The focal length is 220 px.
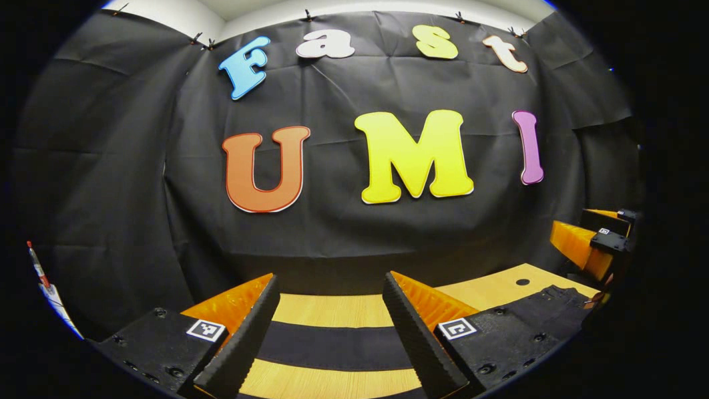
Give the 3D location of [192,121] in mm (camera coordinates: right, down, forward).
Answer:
(-564, -311, 544)

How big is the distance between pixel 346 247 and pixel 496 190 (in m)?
0.455

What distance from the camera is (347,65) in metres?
0.531

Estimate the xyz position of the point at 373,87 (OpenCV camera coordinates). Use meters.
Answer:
(0.060, -0.352, 0.523)

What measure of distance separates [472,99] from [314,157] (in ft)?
1.661

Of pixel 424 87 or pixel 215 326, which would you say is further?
pixel 424 87

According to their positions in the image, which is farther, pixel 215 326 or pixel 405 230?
pixel 405 230

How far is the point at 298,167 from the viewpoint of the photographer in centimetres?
52.8

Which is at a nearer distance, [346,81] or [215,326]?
[215,326]

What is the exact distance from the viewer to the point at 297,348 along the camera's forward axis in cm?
33.3

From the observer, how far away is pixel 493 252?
54.1cm

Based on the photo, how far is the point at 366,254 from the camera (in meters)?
0.534

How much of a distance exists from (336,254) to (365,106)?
0.447 meters

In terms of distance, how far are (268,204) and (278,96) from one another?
36.7cm

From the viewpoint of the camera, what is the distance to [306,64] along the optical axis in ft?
1.768

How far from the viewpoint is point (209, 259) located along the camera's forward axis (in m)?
0.577

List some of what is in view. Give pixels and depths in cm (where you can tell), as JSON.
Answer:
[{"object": "jeans", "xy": [550, 304]}, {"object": "black cloth wall", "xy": [336, 228], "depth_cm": 52.7}, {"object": "wooden table", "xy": [336, 311], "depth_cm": 51.1}]

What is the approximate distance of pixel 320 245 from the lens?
53.5 centimetres
